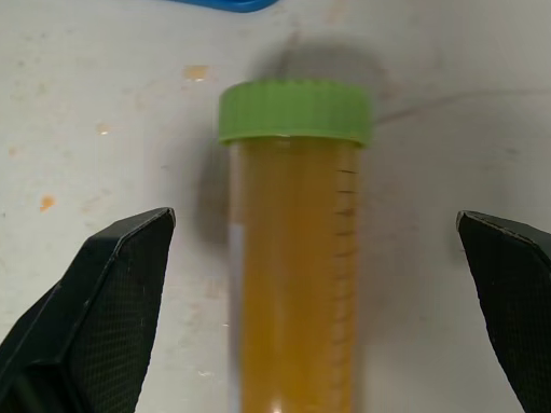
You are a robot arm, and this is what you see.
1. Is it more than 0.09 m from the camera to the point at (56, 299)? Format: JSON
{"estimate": false}
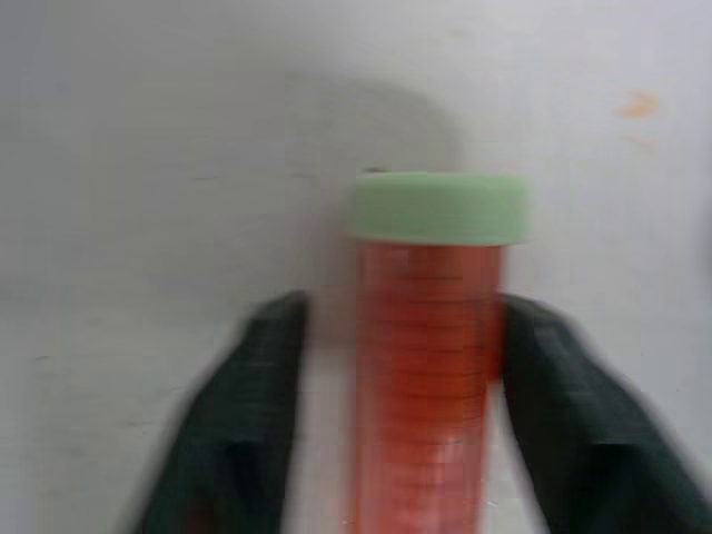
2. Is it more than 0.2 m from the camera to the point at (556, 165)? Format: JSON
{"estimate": false}
